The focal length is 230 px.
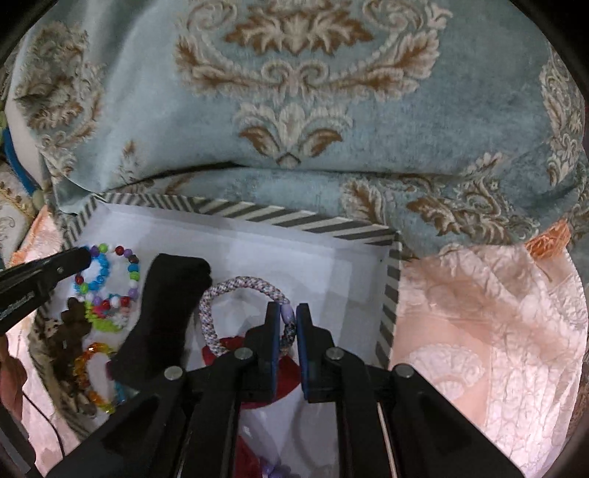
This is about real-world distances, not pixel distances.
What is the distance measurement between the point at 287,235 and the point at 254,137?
77mm

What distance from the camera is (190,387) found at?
6.3cm

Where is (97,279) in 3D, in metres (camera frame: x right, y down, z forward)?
(-0.196, 0.029, 0.174)

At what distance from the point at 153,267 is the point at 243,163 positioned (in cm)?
10.6

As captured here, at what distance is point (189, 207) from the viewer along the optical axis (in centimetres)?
17.1

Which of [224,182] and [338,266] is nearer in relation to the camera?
[338,266]

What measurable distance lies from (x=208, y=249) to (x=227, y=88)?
12.6cm

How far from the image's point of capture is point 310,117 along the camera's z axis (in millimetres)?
136

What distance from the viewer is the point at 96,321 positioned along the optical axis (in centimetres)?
14.9

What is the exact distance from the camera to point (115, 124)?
0.551 feet

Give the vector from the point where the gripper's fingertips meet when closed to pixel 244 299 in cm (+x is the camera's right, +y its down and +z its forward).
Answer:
(-2.8, -0.4, 2.0)

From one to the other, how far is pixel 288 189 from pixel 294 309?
3.35 inches

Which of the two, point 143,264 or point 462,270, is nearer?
point 462,270

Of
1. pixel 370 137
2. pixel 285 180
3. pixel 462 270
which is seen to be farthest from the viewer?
pixel 285 180

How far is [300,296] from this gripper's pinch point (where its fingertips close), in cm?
2.0

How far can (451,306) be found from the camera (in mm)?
126

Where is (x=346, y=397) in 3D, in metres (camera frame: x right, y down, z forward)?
(0.019, 0.044, 0.056)

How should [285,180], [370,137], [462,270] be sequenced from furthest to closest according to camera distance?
[285,180] > [370,137] > [462,270]

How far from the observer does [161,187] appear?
183mm

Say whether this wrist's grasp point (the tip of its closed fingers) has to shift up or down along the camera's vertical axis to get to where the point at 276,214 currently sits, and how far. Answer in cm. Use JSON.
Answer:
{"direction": "up", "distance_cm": 6.0}

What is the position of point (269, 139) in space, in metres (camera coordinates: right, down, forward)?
(-0.011, -0.081, 0.149)

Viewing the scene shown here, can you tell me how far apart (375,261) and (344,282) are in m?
0.027

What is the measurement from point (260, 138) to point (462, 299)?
0.616 feet

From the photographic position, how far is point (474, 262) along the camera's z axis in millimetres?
111

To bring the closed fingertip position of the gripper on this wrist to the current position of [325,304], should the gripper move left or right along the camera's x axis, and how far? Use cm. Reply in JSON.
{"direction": "right", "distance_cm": 2.5}

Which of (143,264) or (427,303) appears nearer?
(427,303)

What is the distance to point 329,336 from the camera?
9.1 cm
